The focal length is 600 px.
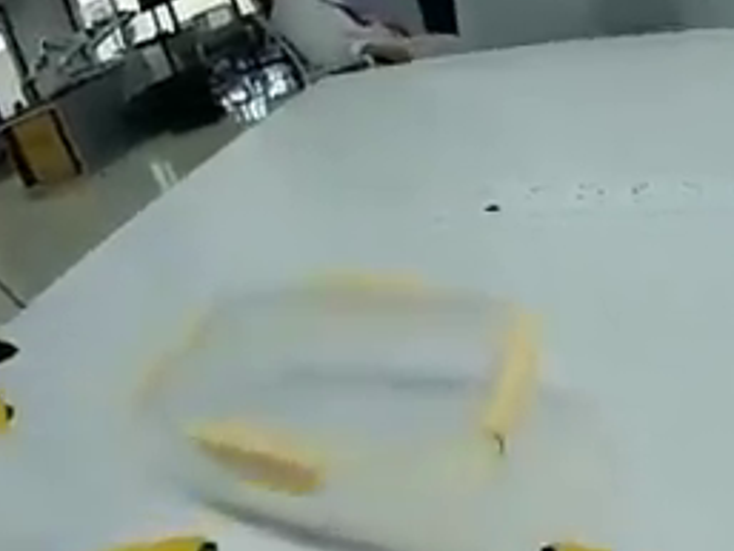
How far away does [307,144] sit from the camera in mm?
767

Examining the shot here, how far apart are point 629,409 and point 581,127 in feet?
1.22

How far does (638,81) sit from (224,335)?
0.54m

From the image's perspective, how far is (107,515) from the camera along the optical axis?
1.007 feet

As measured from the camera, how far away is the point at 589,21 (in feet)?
2.99

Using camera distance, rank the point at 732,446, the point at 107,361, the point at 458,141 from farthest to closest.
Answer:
the point at 458,141 > the point at 107,361 > the point at 732,446

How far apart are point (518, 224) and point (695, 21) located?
0.69 meters

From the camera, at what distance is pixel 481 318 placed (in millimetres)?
365

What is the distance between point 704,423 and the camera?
24.5 cm

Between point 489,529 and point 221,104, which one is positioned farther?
point 221,104

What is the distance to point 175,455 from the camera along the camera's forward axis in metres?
0.34

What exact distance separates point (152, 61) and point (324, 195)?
458.2 cm

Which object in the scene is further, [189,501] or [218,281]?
[218,281]

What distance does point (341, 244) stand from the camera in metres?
0.50

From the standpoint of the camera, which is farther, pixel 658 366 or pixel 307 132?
pixel 307 132

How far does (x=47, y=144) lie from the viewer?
4.04m

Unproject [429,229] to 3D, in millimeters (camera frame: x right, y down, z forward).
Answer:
(50, -36, 478)

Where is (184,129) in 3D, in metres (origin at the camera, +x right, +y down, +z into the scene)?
(-1.355, -1.070, 4.210)

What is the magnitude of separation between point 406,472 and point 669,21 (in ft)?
2.96

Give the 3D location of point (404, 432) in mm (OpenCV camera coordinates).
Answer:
(19, 82, 305)

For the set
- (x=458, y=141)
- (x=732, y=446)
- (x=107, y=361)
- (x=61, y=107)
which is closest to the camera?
(x=732, y=446)

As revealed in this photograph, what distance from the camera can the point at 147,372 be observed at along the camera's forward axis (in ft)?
1.39

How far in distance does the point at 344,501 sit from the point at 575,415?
0.396ft
